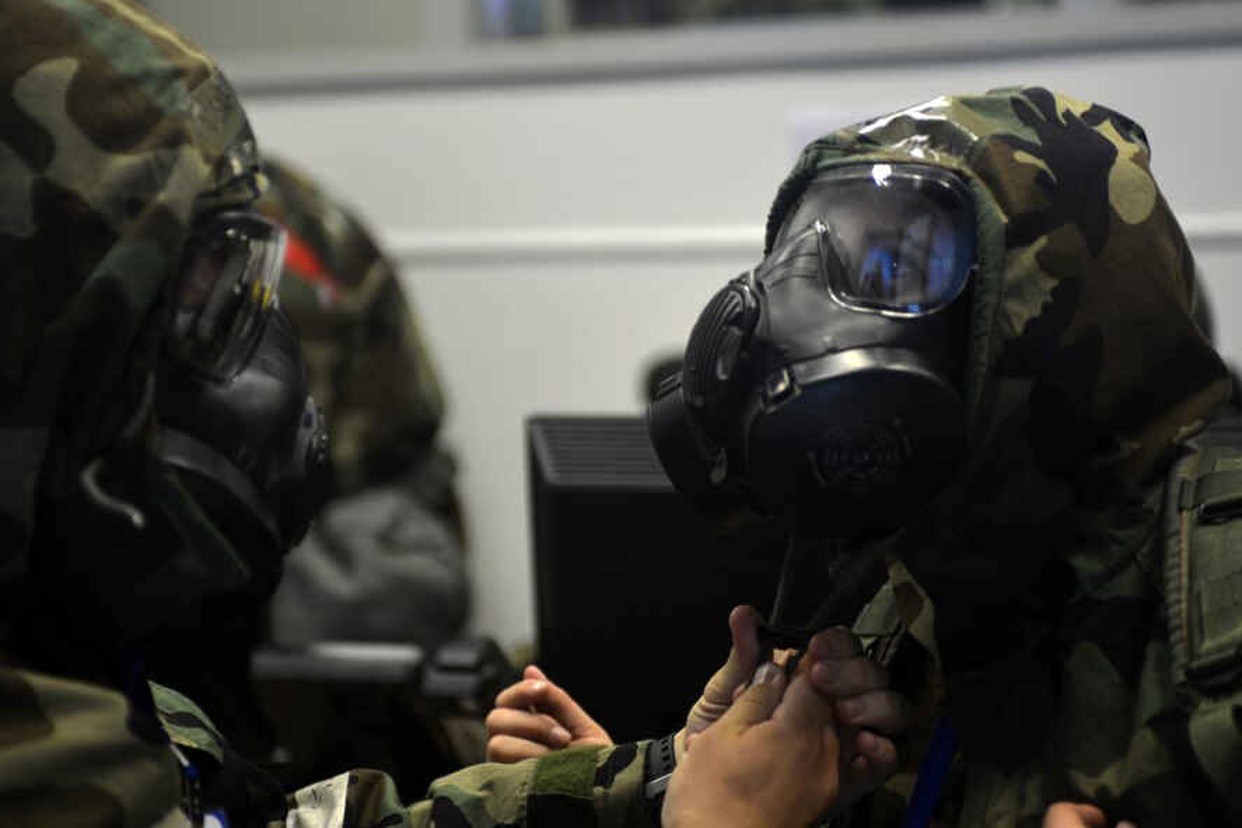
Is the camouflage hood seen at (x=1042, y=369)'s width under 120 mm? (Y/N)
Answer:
N
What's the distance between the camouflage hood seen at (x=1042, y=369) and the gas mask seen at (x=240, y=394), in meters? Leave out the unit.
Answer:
0.488
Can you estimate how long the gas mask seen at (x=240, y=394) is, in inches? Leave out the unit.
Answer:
9.2
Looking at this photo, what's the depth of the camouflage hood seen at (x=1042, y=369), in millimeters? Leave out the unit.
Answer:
1371
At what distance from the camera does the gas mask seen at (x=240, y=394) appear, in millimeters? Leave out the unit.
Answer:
1408
